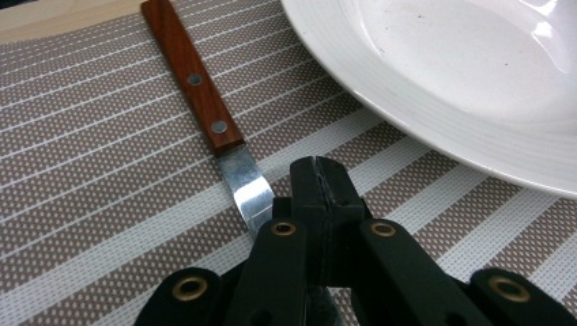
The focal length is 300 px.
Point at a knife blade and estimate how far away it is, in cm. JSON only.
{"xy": [251, 190], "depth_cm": 11.0}
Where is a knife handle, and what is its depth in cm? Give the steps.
Position in the image: (207, 105)
Edge pixels: (179, 81), (203, 68)
Size in the image = √((203 − 179)² + (81 − 68)²) = 27 px
Physical size ≈ 1.2 cm
Distance from the camera = focal length × physical size / size in the image = 300 × 1.2 / 27 = 13.3 cm
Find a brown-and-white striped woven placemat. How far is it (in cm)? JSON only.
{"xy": [119, 211], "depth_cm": 10.5}
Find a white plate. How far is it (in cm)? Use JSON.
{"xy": [459, 65], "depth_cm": 14.5}
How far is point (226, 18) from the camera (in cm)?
15.9
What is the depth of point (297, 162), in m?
0.11
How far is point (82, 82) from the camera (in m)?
0.13
